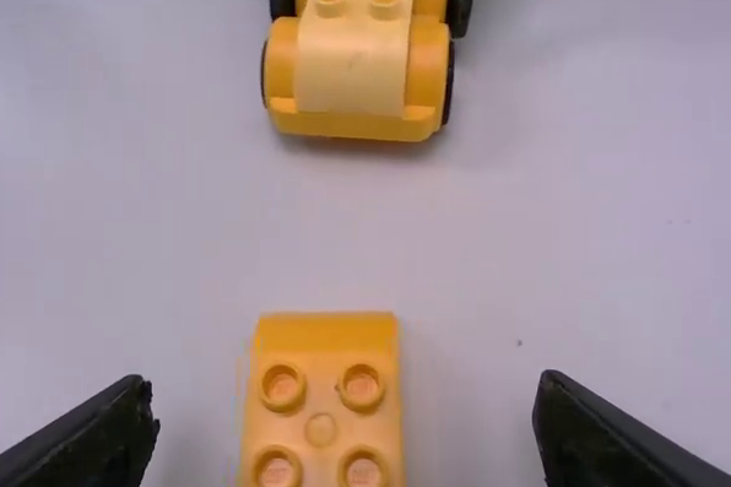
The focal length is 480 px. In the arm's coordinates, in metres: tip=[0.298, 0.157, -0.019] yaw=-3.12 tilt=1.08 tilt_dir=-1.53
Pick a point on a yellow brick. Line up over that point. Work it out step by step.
Yellow brick: at (320, 431)
Where the gripper would land: (343, 401)
Error right in the picture ~ -0.004 m
Error up in the picture ~ -0.006 m
Picture right, in the arm's axes = (cos(yaw), sin(yaw)) = (cos(-3.12), sin(-3.12)) = (-1.000, -0.022)
Picture up, in the arm's axes = (-sin(yaw), cos(yaw)) = (0.022, -1.000)
Move = error right * picture right + error up * picture up = -0.004 * (-1.000, -0.022) + (-0.006) * (0.022, -1.000) = (0.004, 0.006) m
New position = tip + move = (0.298, 0.157) + (0.004, 0.006) = (0.302, 0.163) m
Distance to move = sqrt(0.004**2 + 0.006**2) = 0.007 m
Already lined up (within 0.02 m)? 0.007 < 0.02, so yes
